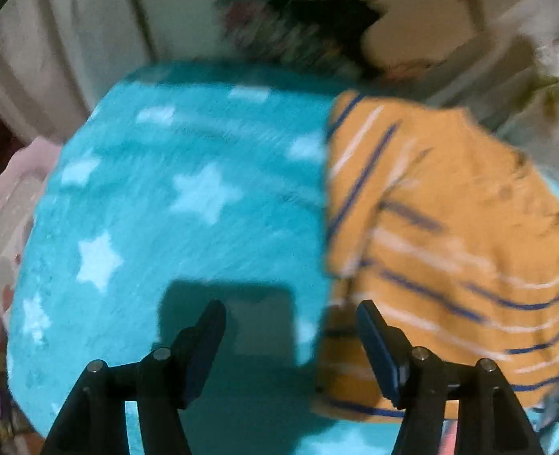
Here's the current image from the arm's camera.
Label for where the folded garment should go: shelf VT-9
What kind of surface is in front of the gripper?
A spread-out piece of cloth
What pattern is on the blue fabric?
It has pale, light-coloured stars scattered over it.
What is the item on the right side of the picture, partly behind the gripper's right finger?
A piece of clothing, likely a shirt
Measure how far the shirt located at (448, 226) and the point at (164, 201) are from each other. Use cm. Answer in JSON.
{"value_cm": 22.3}
what depth is the shirt located at (448, 226) at
Use cm. Answer in JSON.
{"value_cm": 15.3}
Out of the blue blanket located at (174, 218) and the point at (189, 313), which is closer in? Answer in JSON.
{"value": "point at (189, 313)"}
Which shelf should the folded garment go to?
Shelf VT-9
